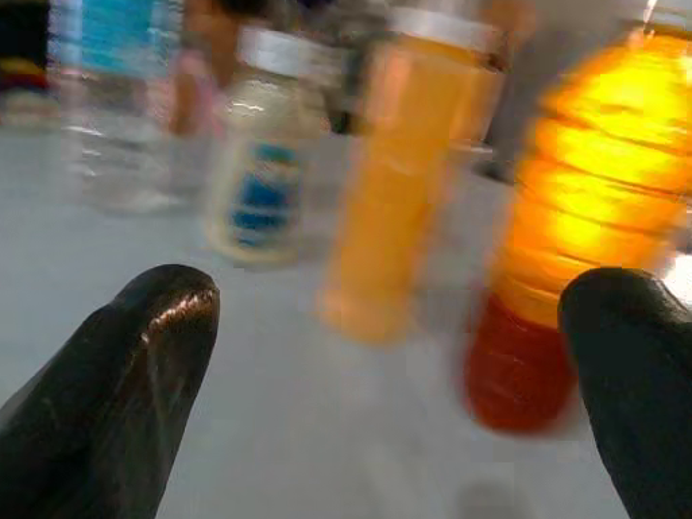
The spot at pixel (602, 228) appears at a camera distance of 20.0 centimetres.
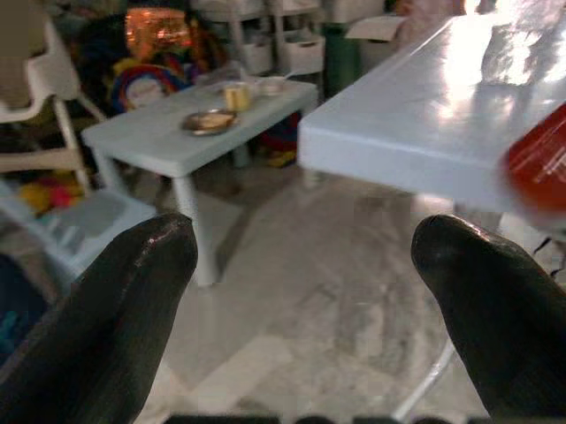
The spot at pixel (293, 396) appears at a camera distance of 88.2 centimetres.
